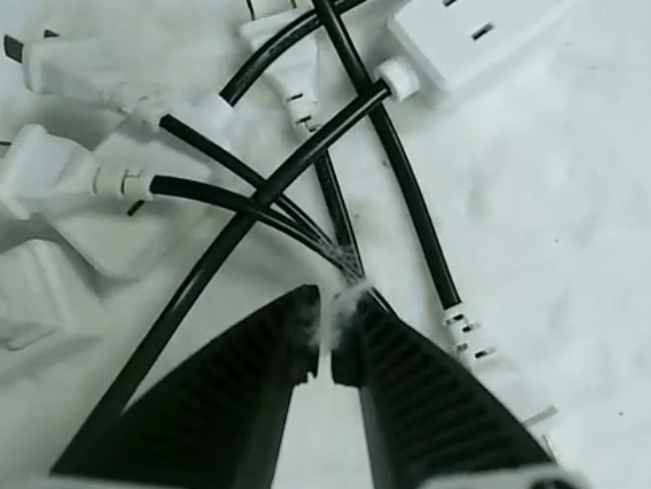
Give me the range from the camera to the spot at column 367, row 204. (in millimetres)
about 179 mm
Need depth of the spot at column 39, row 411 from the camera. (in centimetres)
about 18.1 cm
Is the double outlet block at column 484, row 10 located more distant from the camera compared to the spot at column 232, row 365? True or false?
true
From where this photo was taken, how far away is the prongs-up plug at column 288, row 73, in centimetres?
about 17.8 cm
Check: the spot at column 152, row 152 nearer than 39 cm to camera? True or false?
true
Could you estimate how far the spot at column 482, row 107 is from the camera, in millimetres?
about 180 mm
